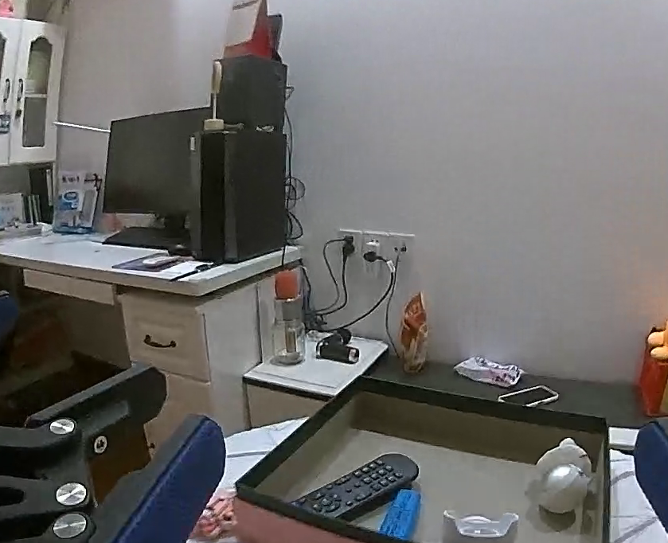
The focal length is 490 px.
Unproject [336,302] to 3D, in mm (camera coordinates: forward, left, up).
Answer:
(1565, -7, -97)

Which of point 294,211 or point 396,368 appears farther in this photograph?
point 294,211

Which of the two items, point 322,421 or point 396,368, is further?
point 396,368

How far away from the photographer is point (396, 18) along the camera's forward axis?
4.347ft

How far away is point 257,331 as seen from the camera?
4.479ft

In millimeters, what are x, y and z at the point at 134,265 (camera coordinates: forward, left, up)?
(1289, 557, 18)

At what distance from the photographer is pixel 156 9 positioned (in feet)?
5.607

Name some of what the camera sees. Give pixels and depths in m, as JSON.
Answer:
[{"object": "black remote control", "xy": [355, 488], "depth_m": 0.395}, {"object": "white-and-silver rounded figurine", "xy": [562, 477], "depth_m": 0.351}, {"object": "flat blue bar", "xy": [399, 513], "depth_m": 0.365}, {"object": "small white dish", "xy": [479, 527], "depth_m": 0.296}]

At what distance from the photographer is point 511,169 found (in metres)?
1.273

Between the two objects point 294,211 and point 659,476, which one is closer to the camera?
point 659,476

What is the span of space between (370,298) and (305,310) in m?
0.227

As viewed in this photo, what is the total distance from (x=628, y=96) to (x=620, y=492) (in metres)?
1.131

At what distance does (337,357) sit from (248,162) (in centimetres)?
59.3

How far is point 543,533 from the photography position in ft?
1.091

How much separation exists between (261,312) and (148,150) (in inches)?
28.83

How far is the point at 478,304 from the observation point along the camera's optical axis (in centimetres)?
138.2

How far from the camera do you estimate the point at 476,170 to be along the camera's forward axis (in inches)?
51.73

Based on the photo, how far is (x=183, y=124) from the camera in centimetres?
152.1
